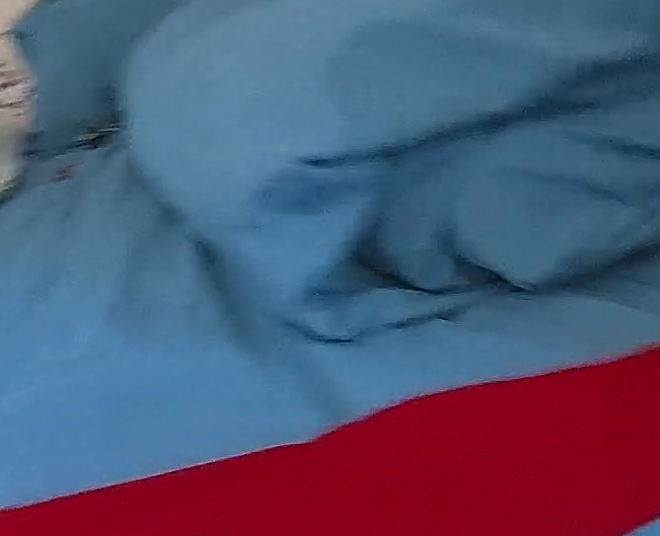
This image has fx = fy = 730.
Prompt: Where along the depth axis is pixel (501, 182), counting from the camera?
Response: 36.9 centimeters

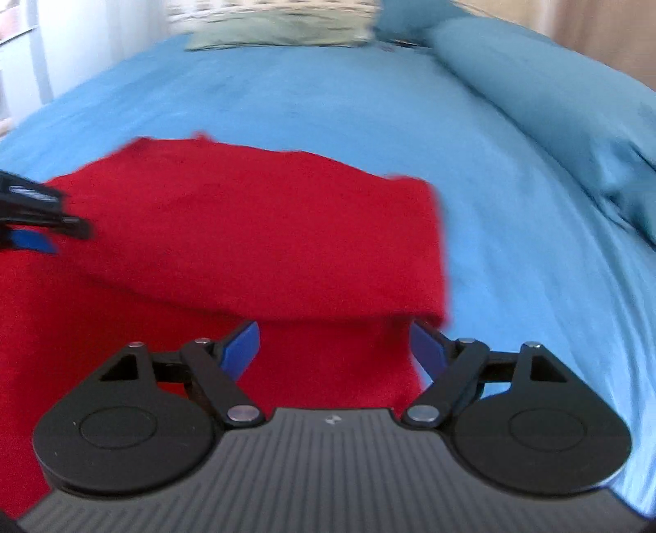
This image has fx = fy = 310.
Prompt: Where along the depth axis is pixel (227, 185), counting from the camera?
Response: 23.8 centimeters

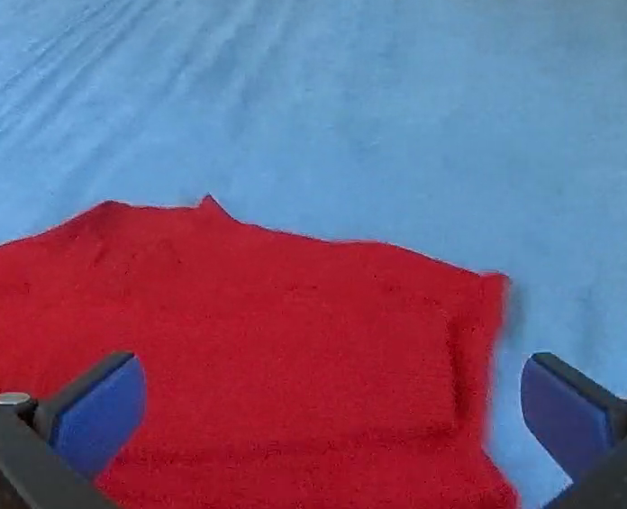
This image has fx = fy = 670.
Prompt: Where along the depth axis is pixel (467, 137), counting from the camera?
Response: 51.0 centimeters

